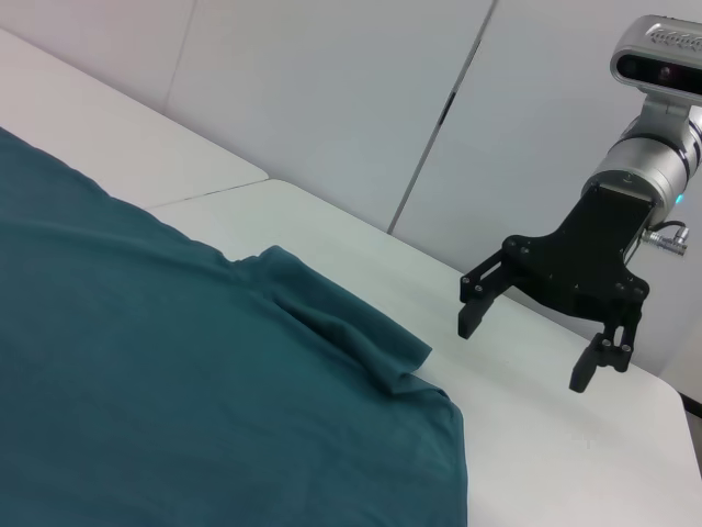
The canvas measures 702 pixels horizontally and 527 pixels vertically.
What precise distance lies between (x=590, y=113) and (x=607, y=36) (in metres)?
0.083

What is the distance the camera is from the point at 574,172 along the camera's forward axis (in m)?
0.787

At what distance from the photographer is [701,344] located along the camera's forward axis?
2.630 feet

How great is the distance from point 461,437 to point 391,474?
0.291 ft

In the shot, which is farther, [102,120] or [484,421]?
[102,120]

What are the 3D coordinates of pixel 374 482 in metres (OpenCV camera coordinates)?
(0.020, 0.137, 0.426)

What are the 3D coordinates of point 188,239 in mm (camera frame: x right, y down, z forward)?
(-147, -26, 630)

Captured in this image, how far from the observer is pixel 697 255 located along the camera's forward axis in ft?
2.518

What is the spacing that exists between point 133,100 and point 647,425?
0.801 meters

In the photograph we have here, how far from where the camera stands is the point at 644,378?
2.596 ft

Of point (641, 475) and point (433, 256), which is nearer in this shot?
point (641, 475)

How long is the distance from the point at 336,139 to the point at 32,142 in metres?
0.371

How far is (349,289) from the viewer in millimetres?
688

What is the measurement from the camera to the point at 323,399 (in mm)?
485

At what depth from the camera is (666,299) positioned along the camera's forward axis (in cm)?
79.5

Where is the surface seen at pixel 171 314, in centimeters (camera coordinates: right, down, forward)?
(-13.1, 3.6, 51.0)

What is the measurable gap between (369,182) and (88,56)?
0.491m

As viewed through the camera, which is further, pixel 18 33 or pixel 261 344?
pixel 18 33

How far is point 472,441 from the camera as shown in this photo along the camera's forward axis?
52.1cm

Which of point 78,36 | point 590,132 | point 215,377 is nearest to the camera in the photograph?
point 215,377

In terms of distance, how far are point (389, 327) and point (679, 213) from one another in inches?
15.83

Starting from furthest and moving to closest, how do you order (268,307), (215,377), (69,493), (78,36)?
(78,36), (268,307), (215,377), (69,493)

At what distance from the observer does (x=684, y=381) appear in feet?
2.679
